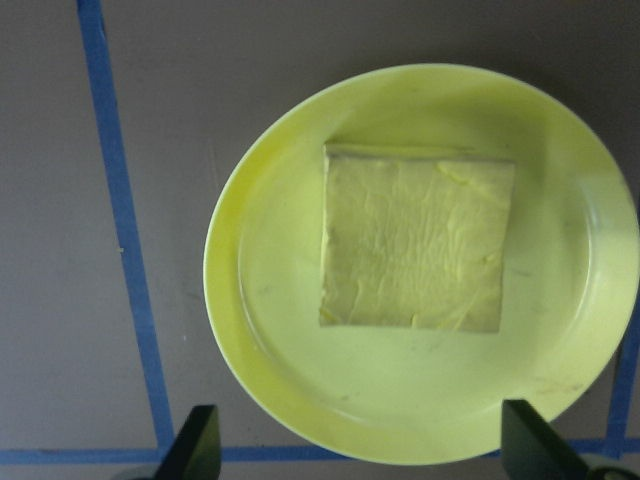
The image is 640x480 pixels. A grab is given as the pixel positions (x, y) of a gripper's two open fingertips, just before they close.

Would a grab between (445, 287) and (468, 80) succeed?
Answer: No

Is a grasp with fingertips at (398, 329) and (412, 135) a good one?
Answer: Yes

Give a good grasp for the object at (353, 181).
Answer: [[308, 233], [512, 243]]

